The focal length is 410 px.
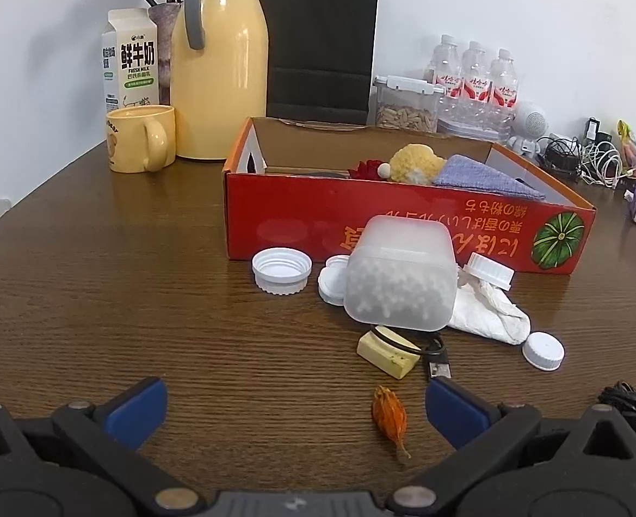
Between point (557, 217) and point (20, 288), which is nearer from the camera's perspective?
point (20, 288)

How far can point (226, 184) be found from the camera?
277mm

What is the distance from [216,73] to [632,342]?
545 mm

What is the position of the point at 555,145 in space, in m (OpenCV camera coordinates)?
(0.512, -0.248, 0.742)

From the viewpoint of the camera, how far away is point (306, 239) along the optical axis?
30.3 centimetres

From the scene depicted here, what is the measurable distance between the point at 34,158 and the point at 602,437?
1.015 metres

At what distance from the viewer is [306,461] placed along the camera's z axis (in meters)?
0.166

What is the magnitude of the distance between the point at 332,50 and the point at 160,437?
2.008ft

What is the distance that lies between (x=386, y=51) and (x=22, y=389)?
768 millimetres

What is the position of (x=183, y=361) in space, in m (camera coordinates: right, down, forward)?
(-0.075, 0.057, 0.213)

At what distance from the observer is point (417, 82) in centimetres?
63.8

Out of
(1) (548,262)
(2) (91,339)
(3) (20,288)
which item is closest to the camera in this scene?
(2) (91,339)

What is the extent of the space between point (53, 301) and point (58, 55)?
69.8cm

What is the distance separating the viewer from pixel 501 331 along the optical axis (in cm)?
24.9

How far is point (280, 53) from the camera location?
60.4 centimetres

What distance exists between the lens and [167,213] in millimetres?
379

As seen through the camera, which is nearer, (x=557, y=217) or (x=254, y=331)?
(x=254, y=331)

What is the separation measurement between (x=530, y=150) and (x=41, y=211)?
0.869 metres

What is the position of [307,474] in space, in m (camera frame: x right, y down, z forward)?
(-0.004, 0.094, 0.160)

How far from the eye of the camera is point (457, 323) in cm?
25.3

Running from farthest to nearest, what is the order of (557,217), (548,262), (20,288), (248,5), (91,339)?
(248,5), (548,262), (557,217), (20,288), (91,339)

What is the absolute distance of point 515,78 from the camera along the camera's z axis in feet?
2.275

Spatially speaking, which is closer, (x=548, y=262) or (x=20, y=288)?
(x=20, y=288)
